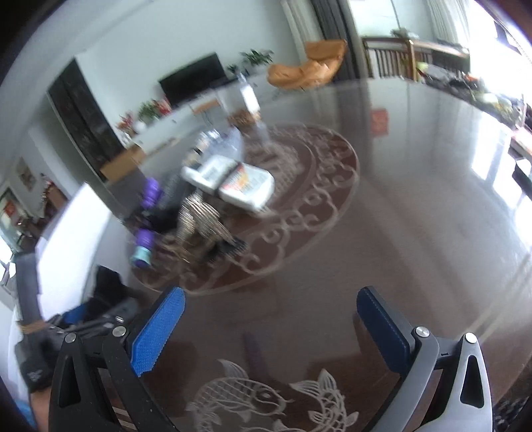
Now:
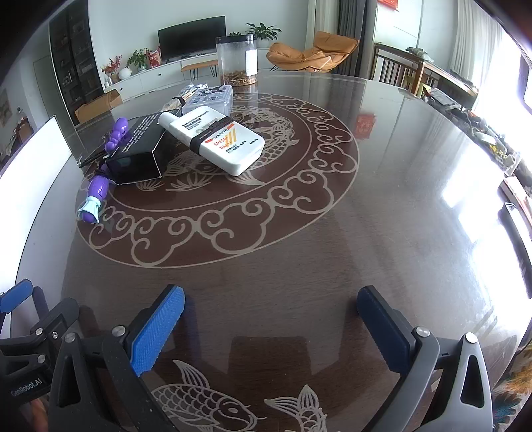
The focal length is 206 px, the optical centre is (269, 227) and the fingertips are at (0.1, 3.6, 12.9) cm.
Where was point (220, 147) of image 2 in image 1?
[236, 190]
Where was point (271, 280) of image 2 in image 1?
[291, 289]
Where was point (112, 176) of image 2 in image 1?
[155, 228]
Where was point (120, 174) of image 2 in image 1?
[160, 226]
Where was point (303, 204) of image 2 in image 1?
[312, 223]
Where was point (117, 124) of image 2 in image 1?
[148, 185]
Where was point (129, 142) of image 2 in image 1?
[162, 199]
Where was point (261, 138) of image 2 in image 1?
[269, 174]
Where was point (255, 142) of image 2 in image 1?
[264, 179]
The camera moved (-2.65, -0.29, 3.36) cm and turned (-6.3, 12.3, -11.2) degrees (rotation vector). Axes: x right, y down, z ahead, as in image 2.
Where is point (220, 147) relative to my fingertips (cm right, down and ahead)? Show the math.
In image 1: (236, 190)
Lens distortion: too large to triangulate
Depth by eye ≈ 17.3 cm
Right of the camera ≈ -4.4 cm
Down from the camera ≈ -7.2 cm
From the fingertips = (right, down, depth) − fingertips = (-4.4, -7.2, 17.3) − (0.1, 3.6, 12.9) = (-4.5, -10.8, 4.4) cm
Is that point where the fingertips would close? no
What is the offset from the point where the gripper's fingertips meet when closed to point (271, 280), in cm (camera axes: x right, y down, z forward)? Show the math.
In image 1: (291, 289)
Lens distortion: small
Corrected for the turn = (291, 289) rotated by (6.3, -12.3, 11.2) degrees = (237, 264)
Disparity in x = 237 − 271 = -34 px
Pixels from centre = 237 − 269 = -32 px
Depth = (focal length × move right − pixels from centre × move ahead) ÷ disparity = (206 × (-2.65) − (-32) × 3.36) ÷ (-34) = (-545.9 − (-107.52)) ÷ (-34) = -438.38 ÷ (-34) = 12.9 cm
Right of the camera = (x − centre x) × depth ÷ focal length = (271 − 269) × 12.9 ÷ 206 = 0.1 cm
Down from the camera = (y − centre y) × depth ÷ focal length = (280 − 227) × 12.9 ÷ 206 = 3.3 cm
From the fingertips = (right, down, depth) − fingertips = (0.1, 3.3, 12.9) − (0.1, 3.6, 12.9) = (0.0, -0.3, 0.0) cm
Is that point where the fingertips would close? yes
